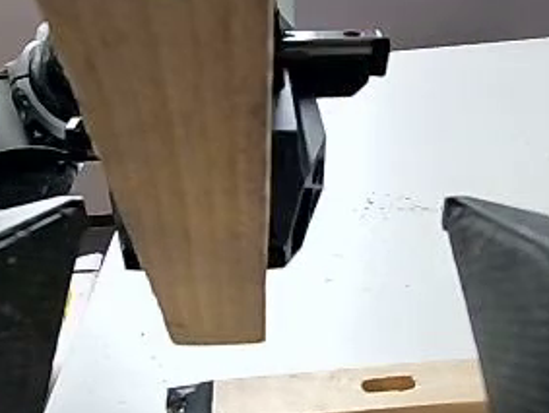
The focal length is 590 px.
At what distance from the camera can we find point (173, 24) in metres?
0.084

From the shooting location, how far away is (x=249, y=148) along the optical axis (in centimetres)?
10.7

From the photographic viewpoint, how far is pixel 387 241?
0.473 metres

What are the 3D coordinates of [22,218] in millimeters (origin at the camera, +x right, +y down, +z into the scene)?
(-36, 2, 84)

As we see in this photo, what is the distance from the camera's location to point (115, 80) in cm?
9.3

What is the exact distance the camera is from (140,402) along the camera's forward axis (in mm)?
367

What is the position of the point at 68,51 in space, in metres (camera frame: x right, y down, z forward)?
(-0.031, -0.023, 0.089)

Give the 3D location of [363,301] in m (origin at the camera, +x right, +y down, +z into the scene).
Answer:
(0.063, 0.067, 0.419)

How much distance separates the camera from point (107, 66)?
0.298 ft

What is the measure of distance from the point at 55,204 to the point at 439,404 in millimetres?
277

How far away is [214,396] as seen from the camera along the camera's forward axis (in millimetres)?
342

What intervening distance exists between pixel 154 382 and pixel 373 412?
0.140 metres

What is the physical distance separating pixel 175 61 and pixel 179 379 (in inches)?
12.59

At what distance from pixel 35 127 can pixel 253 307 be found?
275 millimetres

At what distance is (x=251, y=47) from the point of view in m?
0.089

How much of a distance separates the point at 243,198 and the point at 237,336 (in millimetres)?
63

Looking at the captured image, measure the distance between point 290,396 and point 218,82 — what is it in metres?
0.273

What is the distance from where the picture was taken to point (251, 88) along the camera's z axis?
9.5 cm
